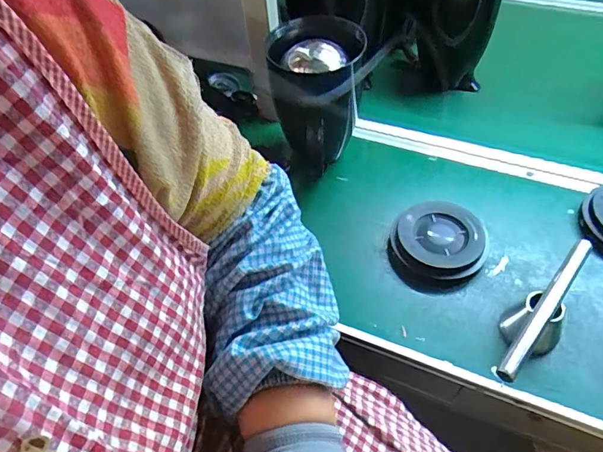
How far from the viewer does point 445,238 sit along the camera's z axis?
58.5cm

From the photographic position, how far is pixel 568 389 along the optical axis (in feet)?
1.582

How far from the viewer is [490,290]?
1.842ft

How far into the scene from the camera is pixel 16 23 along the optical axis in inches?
7.21

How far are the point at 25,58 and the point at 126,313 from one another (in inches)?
5.01

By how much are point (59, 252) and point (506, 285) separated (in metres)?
0.511

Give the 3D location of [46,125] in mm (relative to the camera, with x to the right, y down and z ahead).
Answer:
(-110, -43, 197)

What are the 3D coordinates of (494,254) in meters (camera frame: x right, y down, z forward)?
(0.251, 0.038, 0.593)

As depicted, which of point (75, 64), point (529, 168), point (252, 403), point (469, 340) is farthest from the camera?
point (529, 168)

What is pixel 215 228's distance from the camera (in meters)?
0.333

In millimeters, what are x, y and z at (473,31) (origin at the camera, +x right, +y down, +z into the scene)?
(294, -332, 784)

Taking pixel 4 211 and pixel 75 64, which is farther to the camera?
pixel 75 64

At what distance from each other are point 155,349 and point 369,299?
0.346 m

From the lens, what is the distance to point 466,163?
70.2cm

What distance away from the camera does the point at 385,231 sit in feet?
2.022

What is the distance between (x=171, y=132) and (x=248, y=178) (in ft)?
0.260

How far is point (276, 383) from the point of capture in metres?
0.298

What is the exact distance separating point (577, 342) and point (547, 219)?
0.184 meters

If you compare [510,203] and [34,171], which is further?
[510,203]

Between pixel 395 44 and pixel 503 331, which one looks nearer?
pixel 503 331

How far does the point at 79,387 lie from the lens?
21.3 cm

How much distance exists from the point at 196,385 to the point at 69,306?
103 millimetres

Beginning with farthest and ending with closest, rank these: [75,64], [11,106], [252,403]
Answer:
[252,403] → [75,64] → [11,106]
